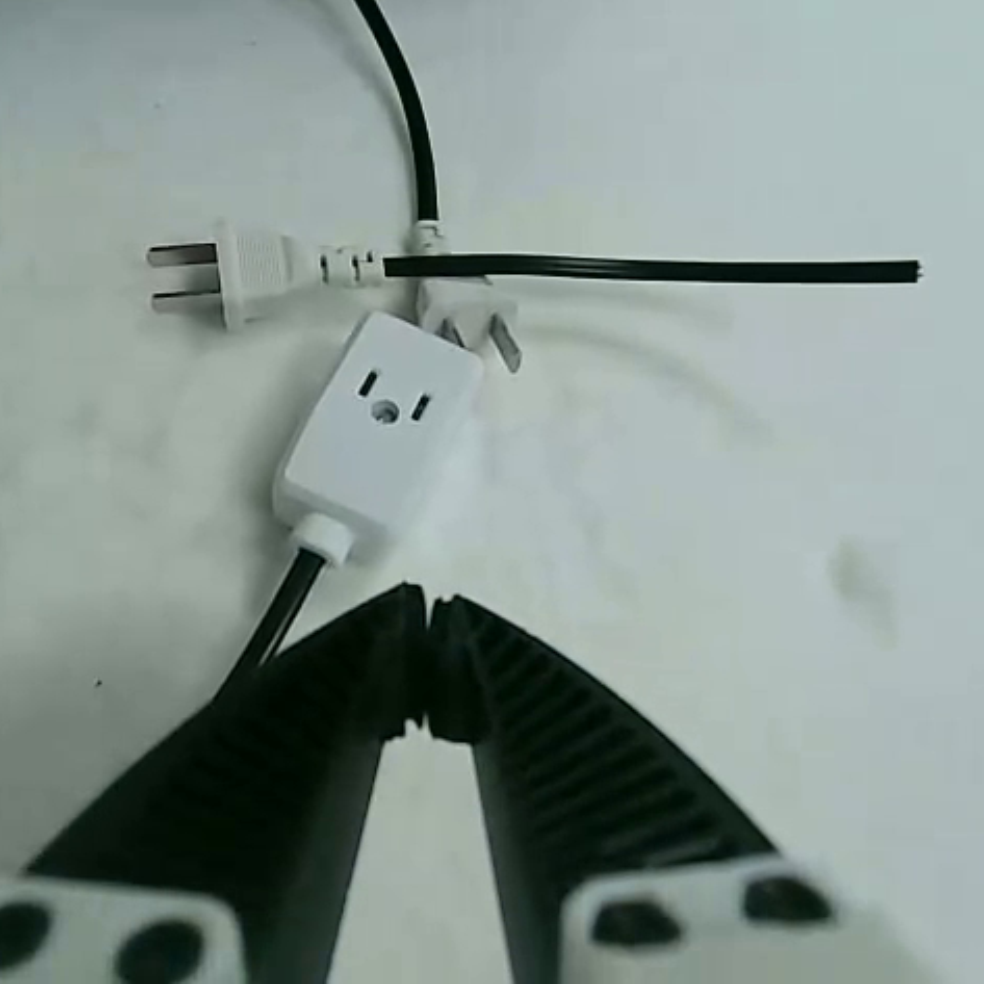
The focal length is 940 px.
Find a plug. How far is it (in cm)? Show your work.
Position in the image: (358, 469)
Edges: (315, 409), (436, 477)
Apparent span = √((436 - 315)² + (477 - 409)²) = 139 px
Actual span ≈ 2.8 cm
Depth = focal length × actual span / apparent span = 940 × 2.8 / 139 = 18.9 cm
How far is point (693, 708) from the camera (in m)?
0.198
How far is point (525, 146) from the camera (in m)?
0.266
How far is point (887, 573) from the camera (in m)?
0.225
